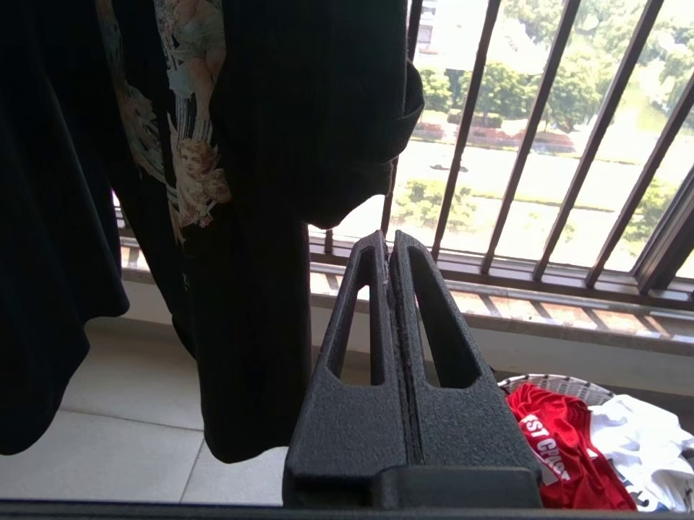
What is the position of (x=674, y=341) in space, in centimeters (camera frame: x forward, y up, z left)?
(106.9, -18.4, -74.0)

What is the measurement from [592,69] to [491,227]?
379mm

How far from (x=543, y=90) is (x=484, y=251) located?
40.7 centimetres

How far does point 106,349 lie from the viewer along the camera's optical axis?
1.248 m

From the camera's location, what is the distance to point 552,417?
788 millimetres

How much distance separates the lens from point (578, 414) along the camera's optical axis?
82.4 cm

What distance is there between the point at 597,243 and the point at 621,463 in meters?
0.517

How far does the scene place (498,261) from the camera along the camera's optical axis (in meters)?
1.149

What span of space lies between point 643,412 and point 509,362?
383mm

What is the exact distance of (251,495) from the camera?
1.023 m

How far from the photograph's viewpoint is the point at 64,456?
105.5 centimetres

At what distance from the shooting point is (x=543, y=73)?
0.858 meters

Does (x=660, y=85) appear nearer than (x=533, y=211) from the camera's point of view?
Yes

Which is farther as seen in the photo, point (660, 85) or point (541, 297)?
point (541, 297)

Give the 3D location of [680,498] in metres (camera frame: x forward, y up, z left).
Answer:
(0.730, -0.370, -0.516)

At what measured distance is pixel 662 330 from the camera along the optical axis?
3.577ft

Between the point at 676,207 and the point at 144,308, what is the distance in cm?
127.8

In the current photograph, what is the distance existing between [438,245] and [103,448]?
2.940 feet

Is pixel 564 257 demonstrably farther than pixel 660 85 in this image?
Yes

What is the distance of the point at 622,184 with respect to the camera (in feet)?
3.261

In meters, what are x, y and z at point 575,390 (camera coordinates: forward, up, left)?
(0.895, -0.247, -0.431)
